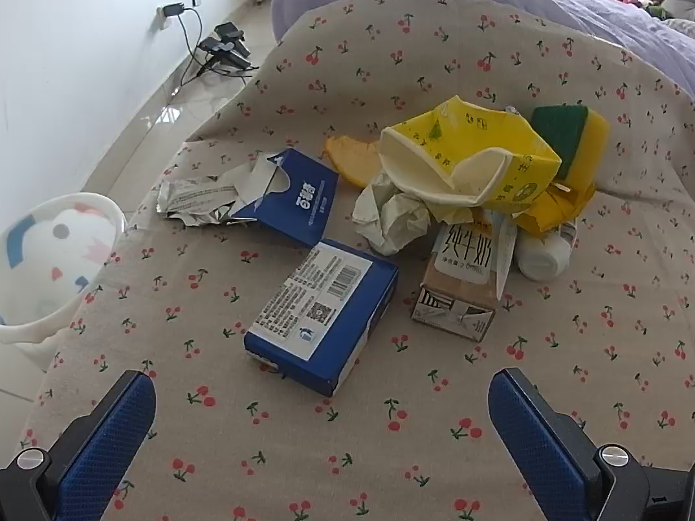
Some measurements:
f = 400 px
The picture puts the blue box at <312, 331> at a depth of 217 mm.
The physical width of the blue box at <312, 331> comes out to 60 mm.
